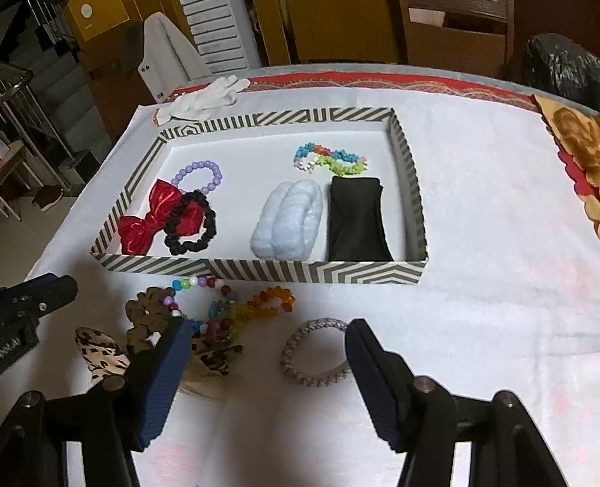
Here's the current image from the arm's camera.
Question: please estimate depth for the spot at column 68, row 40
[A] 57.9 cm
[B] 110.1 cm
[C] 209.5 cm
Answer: C

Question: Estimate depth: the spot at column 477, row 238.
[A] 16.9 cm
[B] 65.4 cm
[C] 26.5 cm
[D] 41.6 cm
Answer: C

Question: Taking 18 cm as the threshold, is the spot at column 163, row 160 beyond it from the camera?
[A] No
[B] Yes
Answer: B

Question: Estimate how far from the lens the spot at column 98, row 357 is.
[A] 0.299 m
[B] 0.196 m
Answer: B

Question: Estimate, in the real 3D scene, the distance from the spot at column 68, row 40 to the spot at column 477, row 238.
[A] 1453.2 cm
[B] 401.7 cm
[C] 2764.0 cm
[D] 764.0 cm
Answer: B

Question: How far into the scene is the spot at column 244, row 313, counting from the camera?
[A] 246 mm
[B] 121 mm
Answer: A

